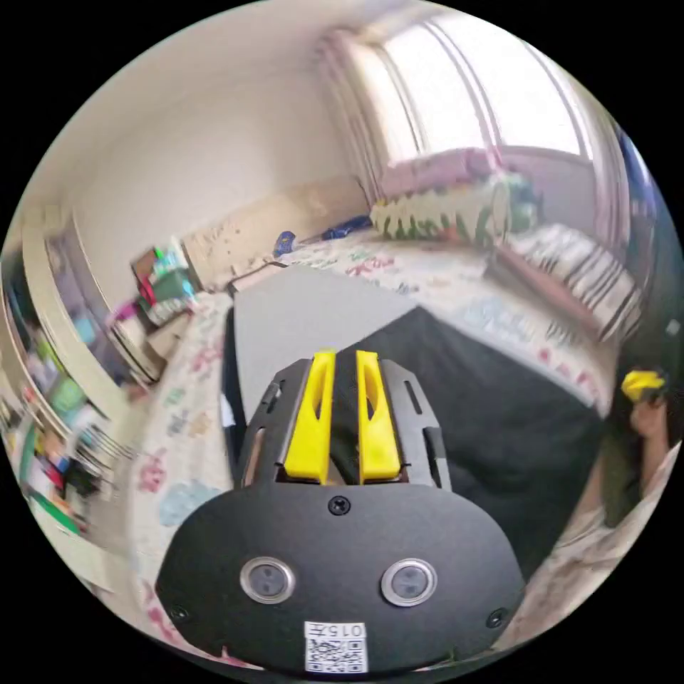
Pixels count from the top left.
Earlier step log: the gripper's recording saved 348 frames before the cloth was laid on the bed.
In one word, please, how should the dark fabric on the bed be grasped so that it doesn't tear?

Gently

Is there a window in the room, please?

Yes, there is.

Camera distance of the spot located at (x=491, y=420)? A rough figure will do.

About 224mm.

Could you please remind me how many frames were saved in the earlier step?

The earlier step saved 348 frames.

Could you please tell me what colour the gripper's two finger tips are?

The gripper's finger tips are yellow.

